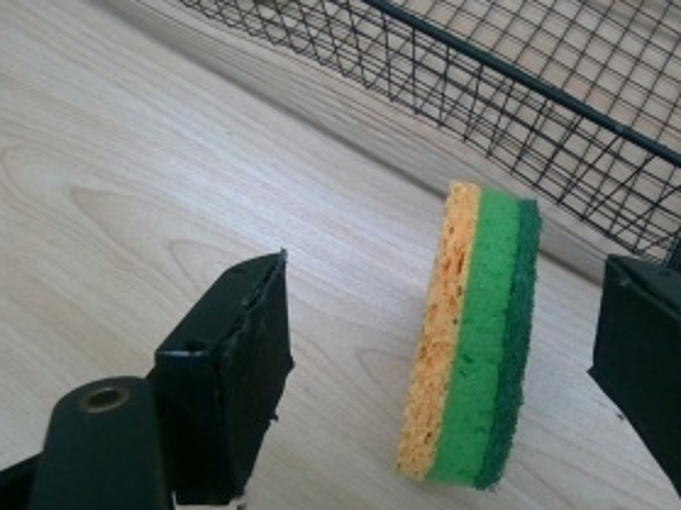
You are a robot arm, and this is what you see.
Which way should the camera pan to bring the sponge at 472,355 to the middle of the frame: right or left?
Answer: right
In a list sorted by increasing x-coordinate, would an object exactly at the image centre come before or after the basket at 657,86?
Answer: before
